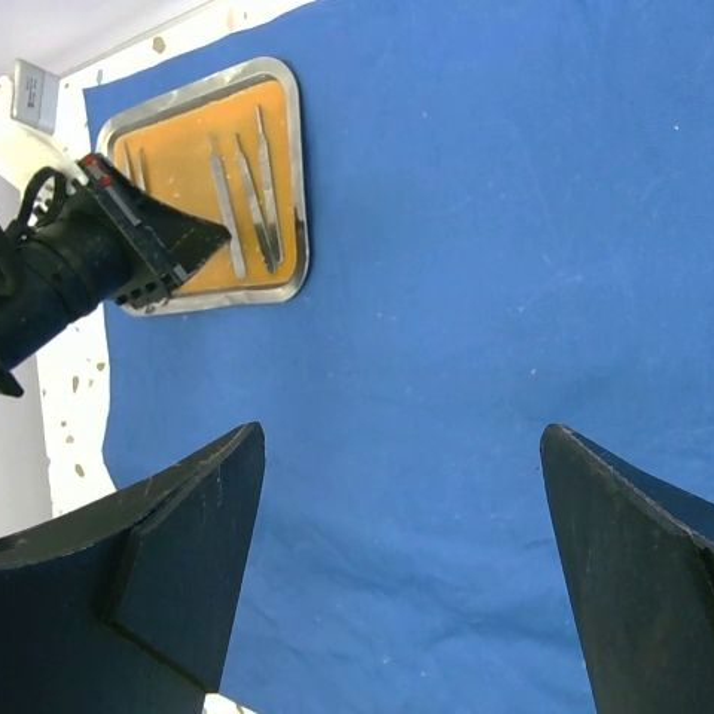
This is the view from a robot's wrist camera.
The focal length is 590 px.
The cloth at x=589, y=211 lies roughly 0.24 meters from the fingertips.
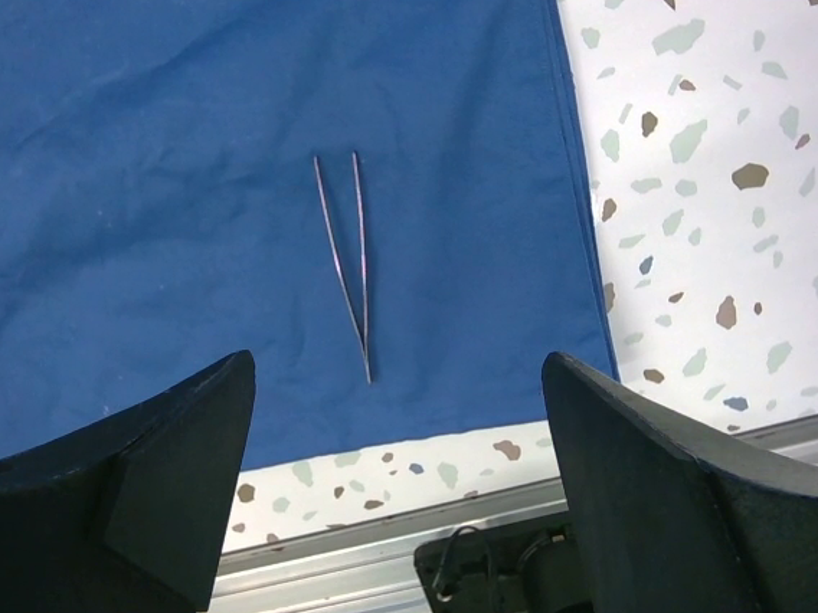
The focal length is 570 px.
The cloth at x=140, y=98 lies roughly 0.23 meters from the fingertips.
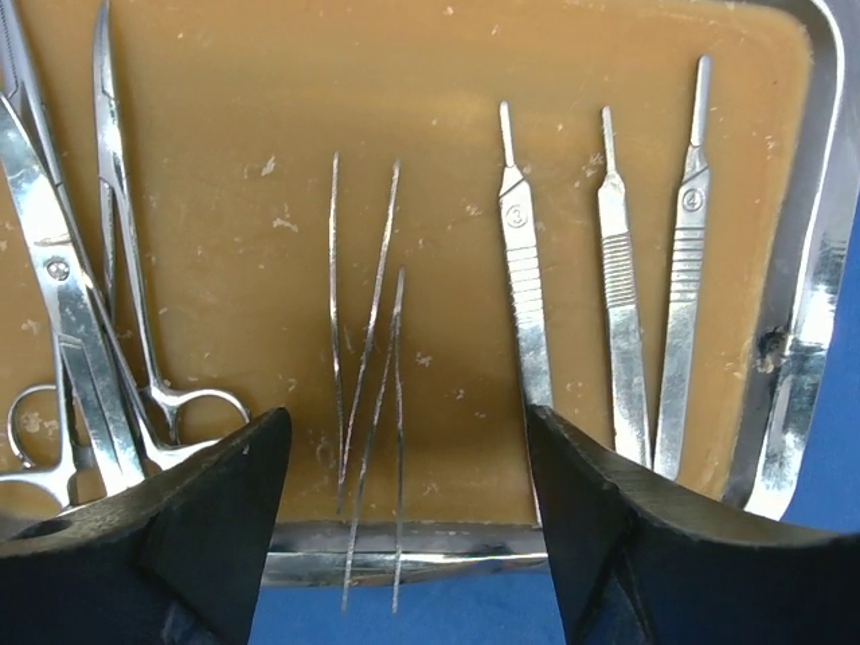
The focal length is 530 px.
The slim silver instrument at x=691, y=211 lies roughly 0.10 meters from the fingertips.
